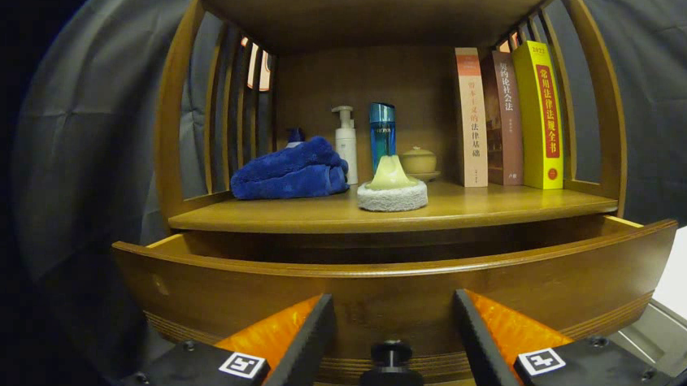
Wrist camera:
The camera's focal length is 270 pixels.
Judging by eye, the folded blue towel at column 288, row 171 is 0.414 meters from the camera.
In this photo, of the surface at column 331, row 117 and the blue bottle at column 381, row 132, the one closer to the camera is the blue bottle at column 381, row 132.
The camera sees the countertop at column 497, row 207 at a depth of 0.242 meters.
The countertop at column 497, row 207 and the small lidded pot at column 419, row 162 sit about 0.270 meters from each other.
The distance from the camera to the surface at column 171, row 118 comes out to 0.292 meters.
